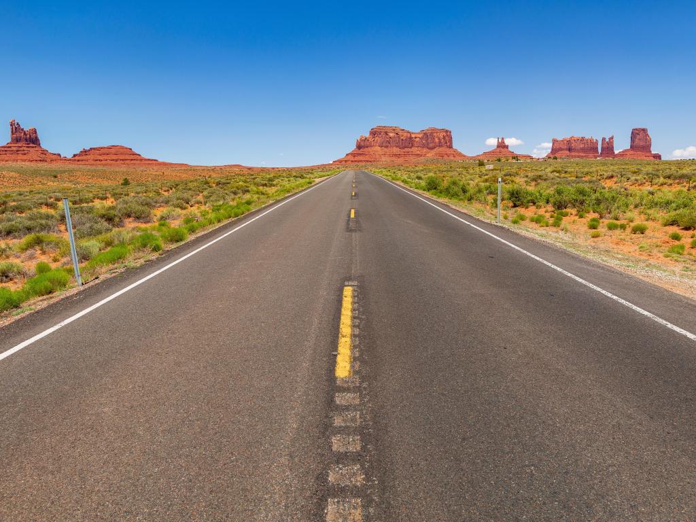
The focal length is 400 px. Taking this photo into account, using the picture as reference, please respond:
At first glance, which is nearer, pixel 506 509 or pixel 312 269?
pixel 506 509

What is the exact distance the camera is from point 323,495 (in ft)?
7.98

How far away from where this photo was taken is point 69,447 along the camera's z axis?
9.58ft

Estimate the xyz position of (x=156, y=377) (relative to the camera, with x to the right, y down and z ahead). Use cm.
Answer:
(-188, 115, 391)

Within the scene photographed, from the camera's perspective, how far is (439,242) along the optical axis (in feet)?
34.7

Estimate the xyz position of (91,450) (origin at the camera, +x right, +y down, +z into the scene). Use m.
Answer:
(-1.86, 1.38, 2.88)

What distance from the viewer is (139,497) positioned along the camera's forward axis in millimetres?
2451

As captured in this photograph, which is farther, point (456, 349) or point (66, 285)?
point (66, 285)

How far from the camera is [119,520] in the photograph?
2.30 metres

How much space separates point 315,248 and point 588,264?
242 inches

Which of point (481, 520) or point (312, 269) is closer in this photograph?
point (481, 520)

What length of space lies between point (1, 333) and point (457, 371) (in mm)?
5806

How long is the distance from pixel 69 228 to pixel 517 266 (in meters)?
8.63

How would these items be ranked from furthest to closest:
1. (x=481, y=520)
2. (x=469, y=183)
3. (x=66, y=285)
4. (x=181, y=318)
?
1. (x=469, y=183)
2. (x=66, y=285)
3. (x=181, y=318)
4. (x=481, y=520)

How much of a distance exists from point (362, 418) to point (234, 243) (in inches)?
339

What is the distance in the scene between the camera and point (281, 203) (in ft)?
73.3

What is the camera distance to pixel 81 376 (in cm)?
396

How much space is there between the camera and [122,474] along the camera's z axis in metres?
2.64

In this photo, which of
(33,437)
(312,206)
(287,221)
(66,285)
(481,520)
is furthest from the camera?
(312,206)

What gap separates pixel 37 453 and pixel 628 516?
12.8 ft

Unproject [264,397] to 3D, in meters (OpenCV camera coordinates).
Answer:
(-0.74, 1.20, 3.48)

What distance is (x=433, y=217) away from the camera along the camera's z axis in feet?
50.5

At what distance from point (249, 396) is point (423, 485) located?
1691mm
